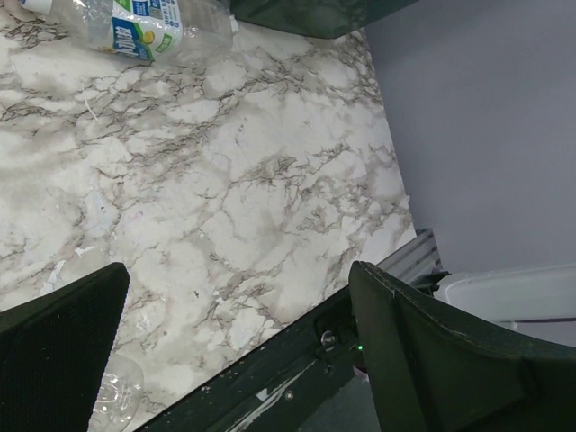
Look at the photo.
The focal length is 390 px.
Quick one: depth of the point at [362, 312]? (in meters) 0.136 meters
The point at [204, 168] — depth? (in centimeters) 44.9 centimeters
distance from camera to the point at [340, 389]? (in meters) 0.571 meters
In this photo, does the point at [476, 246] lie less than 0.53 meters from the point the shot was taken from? no
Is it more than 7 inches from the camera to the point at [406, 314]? no
